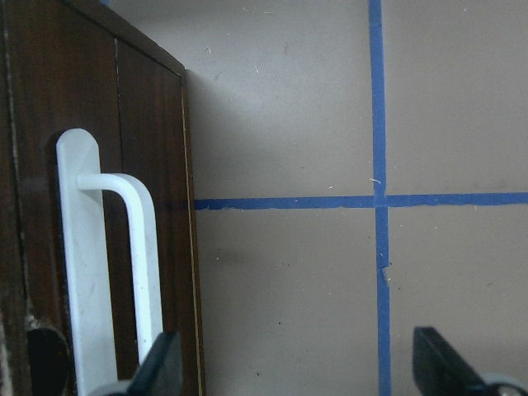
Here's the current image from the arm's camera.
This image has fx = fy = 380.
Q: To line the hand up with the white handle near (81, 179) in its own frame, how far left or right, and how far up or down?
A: 0.095 m left / 0.065 m up
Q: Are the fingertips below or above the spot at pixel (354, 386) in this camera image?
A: above
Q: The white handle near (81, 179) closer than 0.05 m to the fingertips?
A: no
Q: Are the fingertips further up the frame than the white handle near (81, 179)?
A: no
